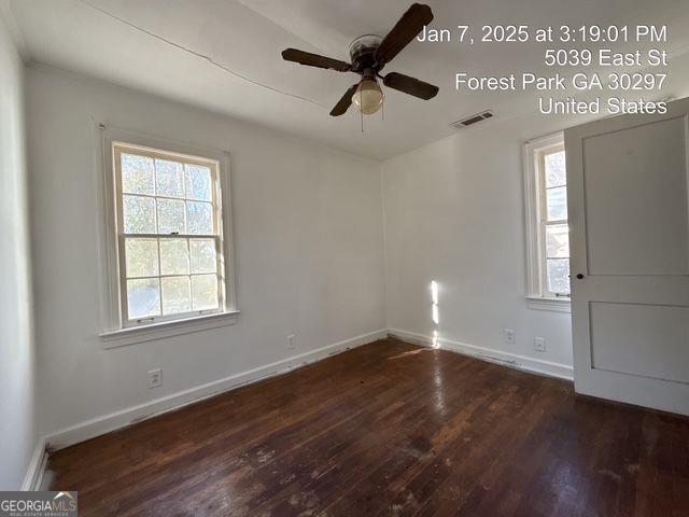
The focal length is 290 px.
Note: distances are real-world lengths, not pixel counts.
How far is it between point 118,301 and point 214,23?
77.7 inches

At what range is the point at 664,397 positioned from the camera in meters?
2.11

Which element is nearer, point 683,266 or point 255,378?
point 683,266

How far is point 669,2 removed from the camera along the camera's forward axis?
1659 mm

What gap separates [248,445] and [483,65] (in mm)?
3140

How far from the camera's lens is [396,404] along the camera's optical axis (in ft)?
7.79

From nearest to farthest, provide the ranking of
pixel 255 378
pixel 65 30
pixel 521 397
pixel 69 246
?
pixel 65 30 < pixel 69 246 < pixel 521 397 < pixel 255 378

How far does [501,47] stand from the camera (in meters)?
1.98

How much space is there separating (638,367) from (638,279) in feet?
2.18

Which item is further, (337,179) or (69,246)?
(337,179)

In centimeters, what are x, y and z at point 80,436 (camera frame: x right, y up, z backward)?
(-182, -122, -202)

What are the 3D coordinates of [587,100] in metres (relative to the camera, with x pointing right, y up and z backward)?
(2.10, 1.36, -2.53)

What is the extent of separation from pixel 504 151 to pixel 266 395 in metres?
3.32

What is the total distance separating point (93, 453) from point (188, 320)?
100 cm

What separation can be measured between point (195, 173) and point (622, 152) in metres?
3.44

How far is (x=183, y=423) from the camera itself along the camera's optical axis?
2.21m

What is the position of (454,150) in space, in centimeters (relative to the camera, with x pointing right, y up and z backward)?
(128, 126, -340)

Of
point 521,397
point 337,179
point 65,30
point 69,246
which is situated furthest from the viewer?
point 337,179

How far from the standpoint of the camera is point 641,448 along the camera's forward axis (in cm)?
176

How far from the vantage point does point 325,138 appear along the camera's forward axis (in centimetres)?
337

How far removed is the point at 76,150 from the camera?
2.04 metres

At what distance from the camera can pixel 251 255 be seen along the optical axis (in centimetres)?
292

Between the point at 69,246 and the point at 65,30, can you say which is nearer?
the point at 65,30
